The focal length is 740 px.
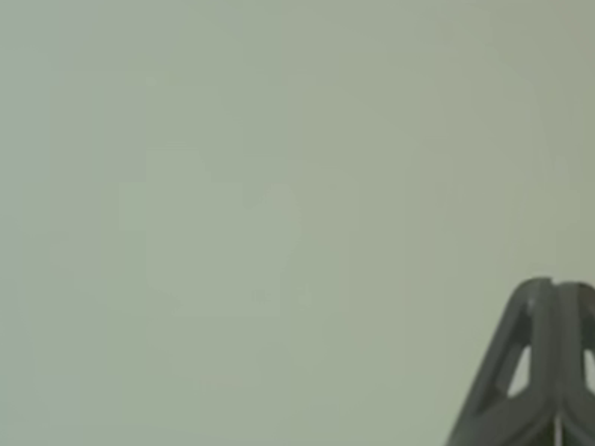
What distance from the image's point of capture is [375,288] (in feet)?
2.822

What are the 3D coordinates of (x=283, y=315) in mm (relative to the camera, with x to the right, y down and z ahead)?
(-13, 109, 905)

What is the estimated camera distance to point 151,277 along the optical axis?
91.2cm

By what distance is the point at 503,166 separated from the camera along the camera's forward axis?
75.4cm

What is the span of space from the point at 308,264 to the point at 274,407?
8.73 inches

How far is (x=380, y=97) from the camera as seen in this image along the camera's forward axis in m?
0.750

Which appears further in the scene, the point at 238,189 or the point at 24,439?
the point at 24,439

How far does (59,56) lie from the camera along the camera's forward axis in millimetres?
800

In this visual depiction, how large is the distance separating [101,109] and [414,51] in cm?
31.6

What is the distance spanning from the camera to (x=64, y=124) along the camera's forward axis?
0.834 meters

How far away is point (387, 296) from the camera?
0.863m

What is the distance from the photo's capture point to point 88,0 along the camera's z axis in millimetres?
768

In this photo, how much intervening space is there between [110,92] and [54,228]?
177mm

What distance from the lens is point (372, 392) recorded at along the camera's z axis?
3.084ft

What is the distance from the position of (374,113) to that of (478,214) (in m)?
0.155

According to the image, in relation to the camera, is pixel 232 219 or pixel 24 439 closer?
pixel 232 219

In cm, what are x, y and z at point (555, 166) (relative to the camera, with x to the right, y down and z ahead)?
(26.2, -6.0, 74.0)

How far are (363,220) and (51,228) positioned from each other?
0.331m

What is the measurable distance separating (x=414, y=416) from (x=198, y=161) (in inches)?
16.22

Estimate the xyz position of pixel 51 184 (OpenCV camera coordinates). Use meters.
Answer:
(-0.242, -0.038, 0.872)
